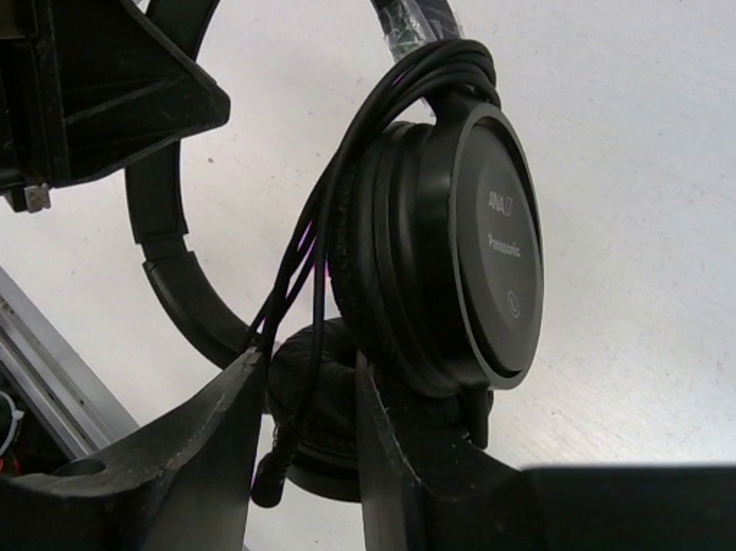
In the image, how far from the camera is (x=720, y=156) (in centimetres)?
40.5

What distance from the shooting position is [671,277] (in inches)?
14.91

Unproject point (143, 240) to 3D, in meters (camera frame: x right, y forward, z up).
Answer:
(-0.092, 0.228, 0.015)

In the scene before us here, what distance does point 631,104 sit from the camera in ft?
1.44

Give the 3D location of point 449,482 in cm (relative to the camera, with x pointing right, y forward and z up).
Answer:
(1.0, 6.9, -2.5)

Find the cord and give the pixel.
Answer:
(322, 208)

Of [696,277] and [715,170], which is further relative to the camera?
[715,170]

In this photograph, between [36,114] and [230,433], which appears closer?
[230,433]

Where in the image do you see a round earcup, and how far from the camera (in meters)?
(484, 247), 0.138 meters

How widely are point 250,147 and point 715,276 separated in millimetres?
377

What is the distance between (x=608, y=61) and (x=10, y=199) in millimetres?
444

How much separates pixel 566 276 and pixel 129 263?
1.197 feet

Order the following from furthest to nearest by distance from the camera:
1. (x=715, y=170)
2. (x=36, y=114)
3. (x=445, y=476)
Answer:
(x=715, y=170), (x=36, y=114), (x=445, y=476)

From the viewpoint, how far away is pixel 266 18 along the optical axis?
0.58m

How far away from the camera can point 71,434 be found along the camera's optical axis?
44.4 cm

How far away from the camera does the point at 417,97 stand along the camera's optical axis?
132mm

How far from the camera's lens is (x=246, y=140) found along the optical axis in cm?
52.1

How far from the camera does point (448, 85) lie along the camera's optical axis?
13.8 cm

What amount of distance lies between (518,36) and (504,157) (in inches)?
15.37
